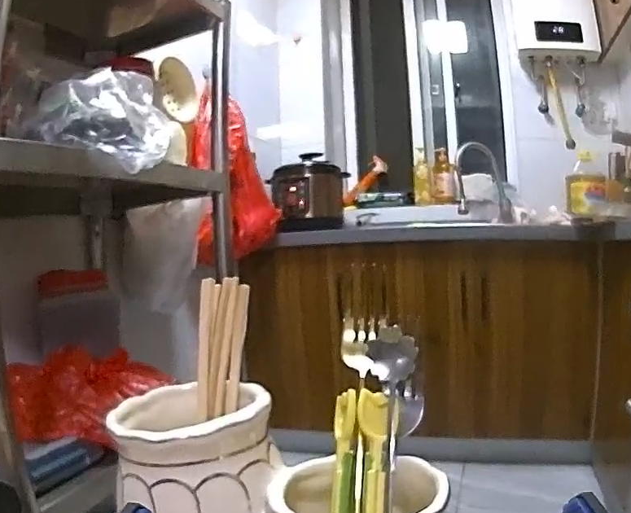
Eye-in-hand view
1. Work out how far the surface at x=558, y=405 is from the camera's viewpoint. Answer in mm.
1419 millimeters
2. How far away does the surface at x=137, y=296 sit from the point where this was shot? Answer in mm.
1157 millimeters
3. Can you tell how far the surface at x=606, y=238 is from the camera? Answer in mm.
1227 millimeters
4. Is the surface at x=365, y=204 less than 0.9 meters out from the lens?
no
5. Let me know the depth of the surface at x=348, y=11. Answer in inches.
92.5 inches
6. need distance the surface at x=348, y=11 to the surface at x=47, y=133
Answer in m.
2.106 meters
